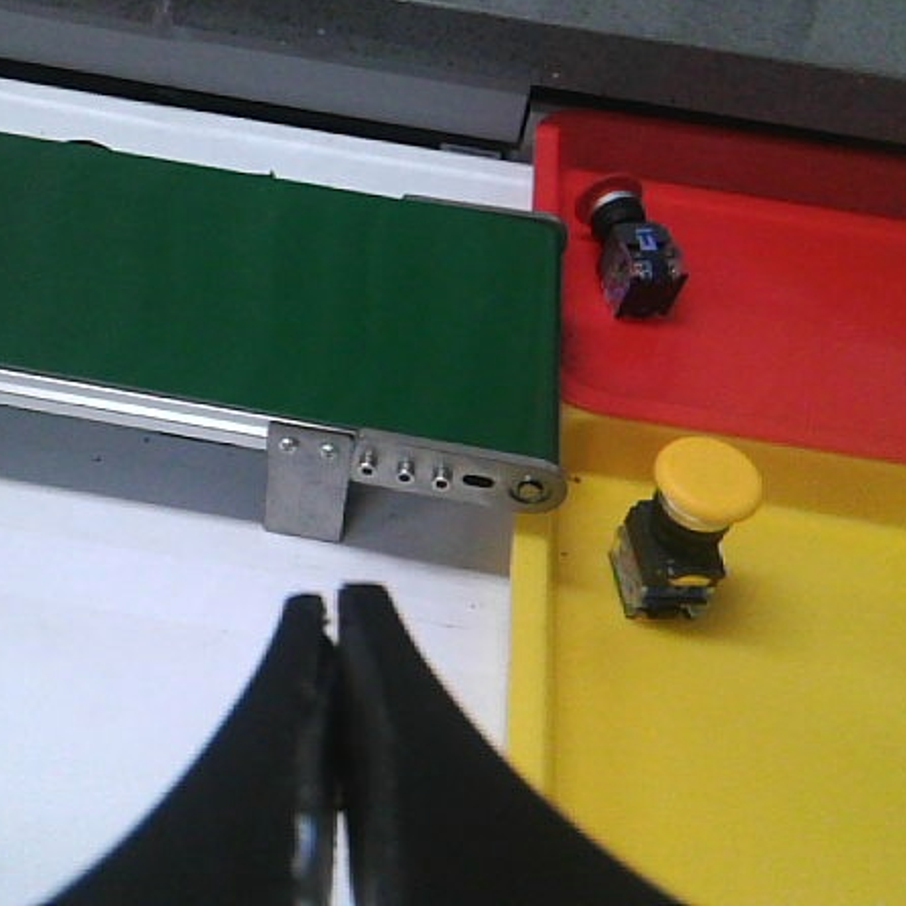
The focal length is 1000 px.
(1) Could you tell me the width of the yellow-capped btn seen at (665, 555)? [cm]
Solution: roughly 3.7 centimeters
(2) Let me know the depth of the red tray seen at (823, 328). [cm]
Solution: roughly 53.3 centimeters
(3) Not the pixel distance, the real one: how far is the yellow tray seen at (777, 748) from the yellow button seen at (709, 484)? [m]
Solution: roughly 0.104 meters
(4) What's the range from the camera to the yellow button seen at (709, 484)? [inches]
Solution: roughly 14.0 inches
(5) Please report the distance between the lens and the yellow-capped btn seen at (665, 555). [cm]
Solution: roughly 38.0 centimeters
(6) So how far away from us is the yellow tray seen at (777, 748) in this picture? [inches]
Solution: roughly 14.6 inches
